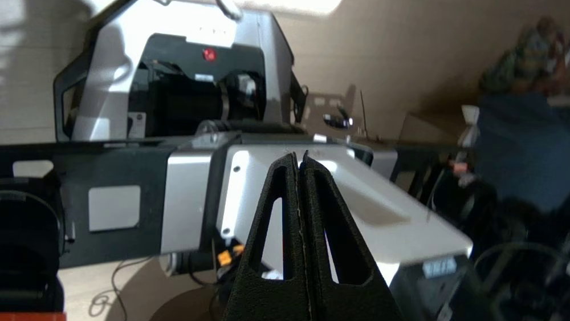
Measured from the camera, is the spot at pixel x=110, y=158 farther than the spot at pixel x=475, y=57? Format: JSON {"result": false}
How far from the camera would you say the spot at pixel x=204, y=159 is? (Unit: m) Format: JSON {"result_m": 0.42}
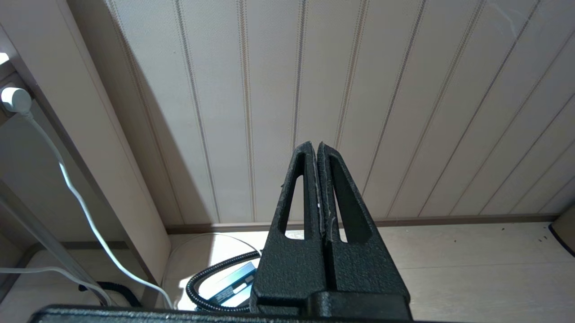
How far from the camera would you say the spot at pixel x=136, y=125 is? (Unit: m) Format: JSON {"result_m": 0.75}
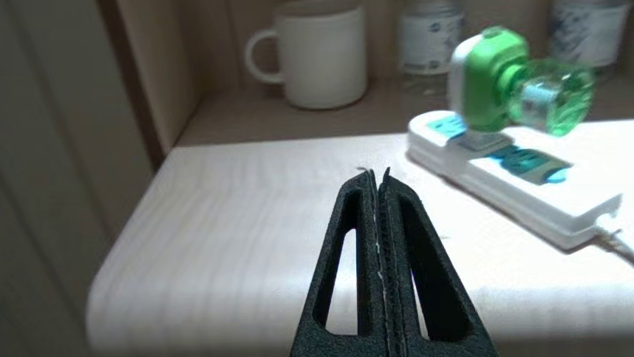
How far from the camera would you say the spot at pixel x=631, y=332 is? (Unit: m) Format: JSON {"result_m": 0.27}
